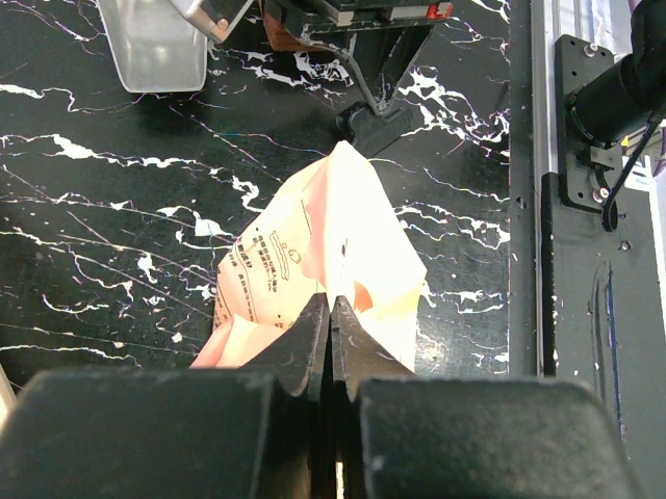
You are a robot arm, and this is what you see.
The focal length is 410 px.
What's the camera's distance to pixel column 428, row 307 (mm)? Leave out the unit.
325
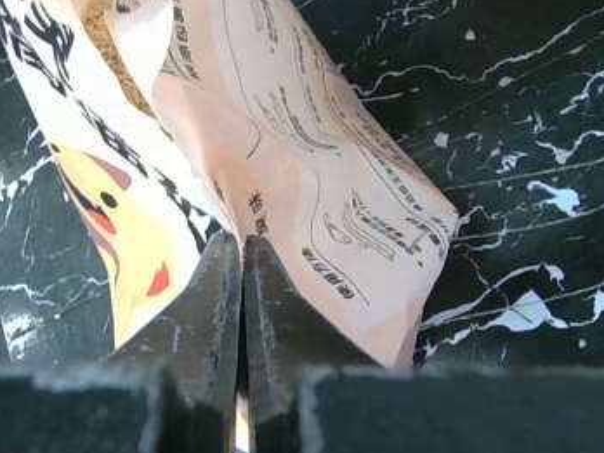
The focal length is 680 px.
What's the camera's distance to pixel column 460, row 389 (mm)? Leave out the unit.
35
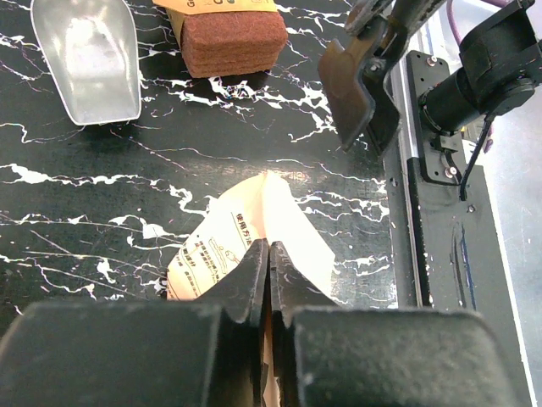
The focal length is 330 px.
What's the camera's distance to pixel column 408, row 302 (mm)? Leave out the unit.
364
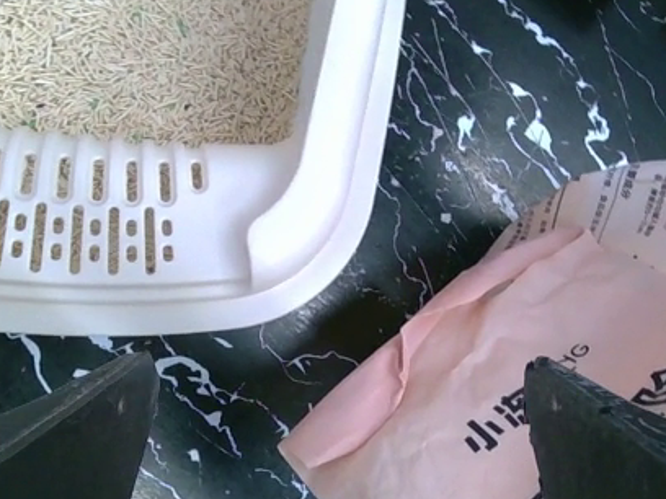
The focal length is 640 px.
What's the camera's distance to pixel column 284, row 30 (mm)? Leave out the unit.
340
